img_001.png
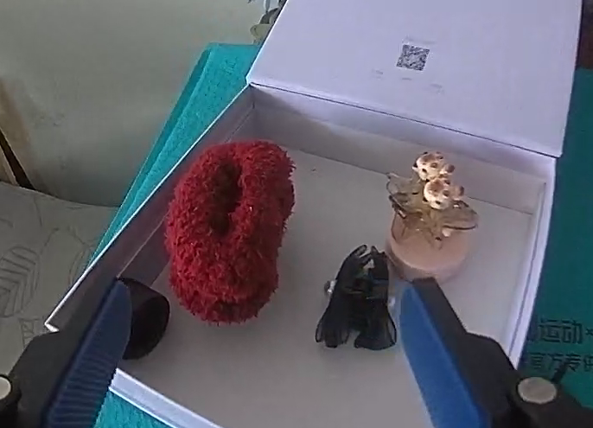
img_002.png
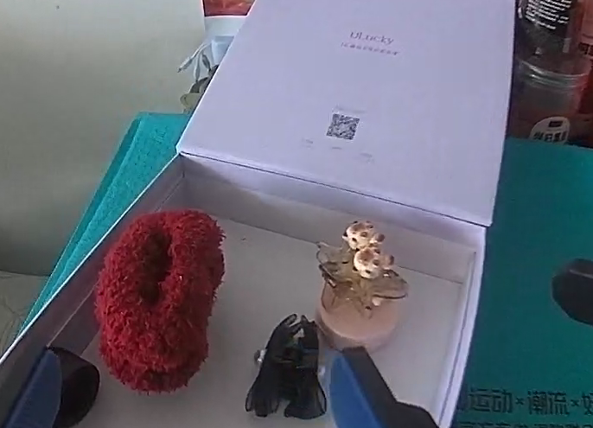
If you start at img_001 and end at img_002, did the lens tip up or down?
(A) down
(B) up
B
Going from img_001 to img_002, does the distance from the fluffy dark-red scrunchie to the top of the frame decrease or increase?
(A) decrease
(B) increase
B
